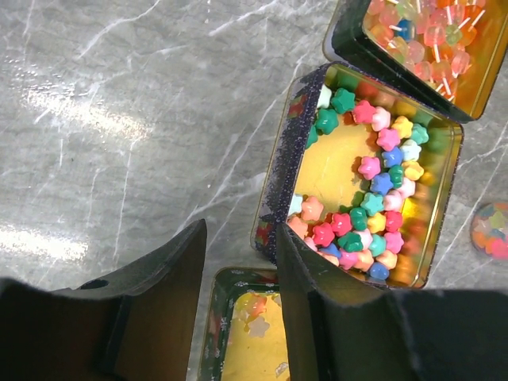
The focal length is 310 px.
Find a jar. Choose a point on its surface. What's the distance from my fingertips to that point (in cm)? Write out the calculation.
Where the fingertips would meet: pixel (240, 229), depth ≈ 14.9 cm
Jar: pixel (492, 230), depth ≈ 37.6 cm
Ahead = object depth - fingertip depth = 37.6 - 14.9 = 22.7 cm
Right of the fingertips ≈ 29.9 cm
Down from the fingertips ≈ 2.9 cm
Straight-line distance = √(ahead² + right² + down²) = √(22.7² + 29.9² + 2.9²) = 37.7 cm
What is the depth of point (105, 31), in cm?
23.0
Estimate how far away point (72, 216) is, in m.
0.233
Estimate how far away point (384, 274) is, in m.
0.317
